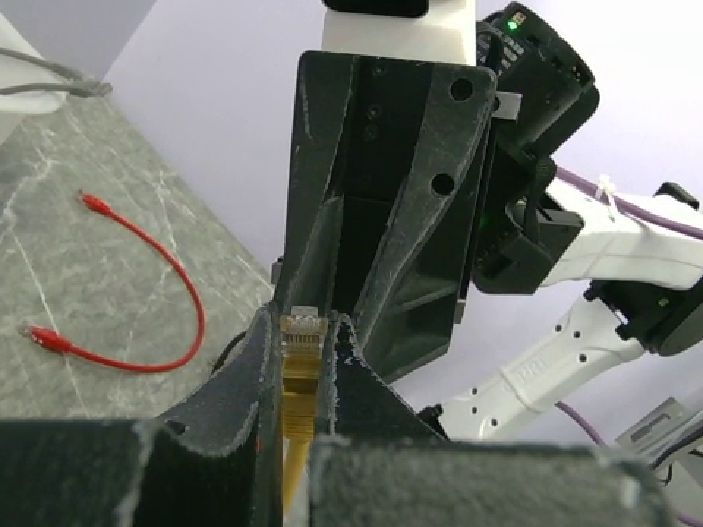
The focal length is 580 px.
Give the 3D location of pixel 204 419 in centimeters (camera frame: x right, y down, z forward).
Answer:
(-2.0, 2.1, 7.8)

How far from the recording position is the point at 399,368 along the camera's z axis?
187 mm

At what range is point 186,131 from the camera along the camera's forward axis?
927 mm

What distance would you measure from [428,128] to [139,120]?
87.5 cm

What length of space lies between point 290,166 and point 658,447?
0.77 meters

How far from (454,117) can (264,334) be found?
0.10 metres

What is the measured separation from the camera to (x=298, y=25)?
85.0 centimetres

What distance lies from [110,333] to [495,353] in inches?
21.59

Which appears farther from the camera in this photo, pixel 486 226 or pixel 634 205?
pixel 634 205

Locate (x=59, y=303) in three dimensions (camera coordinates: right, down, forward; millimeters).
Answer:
(-273, 38, 525)

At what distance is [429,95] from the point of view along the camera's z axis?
7.45 inches

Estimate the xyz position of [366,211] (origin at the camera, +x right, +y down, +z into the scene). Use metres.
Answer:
(0.006, -0.020, 0.215)

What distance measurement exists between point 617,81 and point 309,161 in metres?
0.66

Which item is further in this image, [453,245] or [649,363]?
[649,363]

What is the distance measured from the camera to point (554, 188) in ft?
1.21

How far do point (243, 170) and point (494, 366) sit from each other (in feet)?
1.61

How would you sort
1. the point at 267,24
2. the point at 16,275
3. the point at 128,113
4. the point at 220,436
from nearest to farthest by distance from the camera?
the point at 220,436 < the point at 16,275 < the point at 267,24 < the point at 128,113

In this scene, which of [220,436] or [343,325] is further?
[343,325]

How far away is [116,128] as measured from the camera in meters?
0.87

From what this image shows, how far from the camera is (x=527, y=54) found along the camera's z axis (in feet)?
0.83

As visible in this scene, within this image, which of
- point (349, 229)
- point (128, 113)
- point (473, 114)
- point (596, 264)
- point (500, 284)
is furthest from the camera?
point (128, 113)

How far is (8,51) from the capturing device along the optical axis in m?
0.51

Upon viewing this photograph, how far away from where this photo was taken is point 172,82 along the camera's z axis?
0.92m
